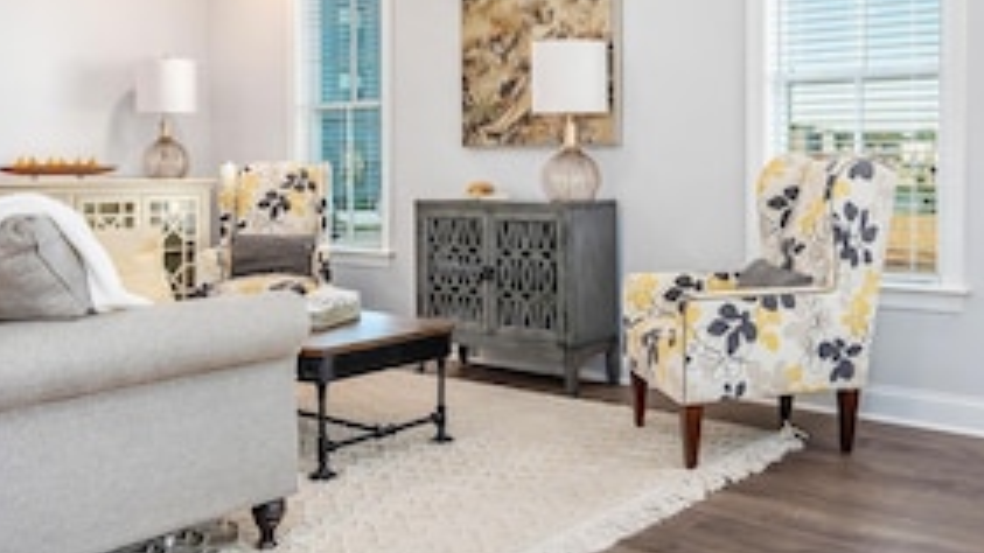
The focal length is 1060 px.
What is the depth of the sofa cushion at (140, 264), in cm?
356.6
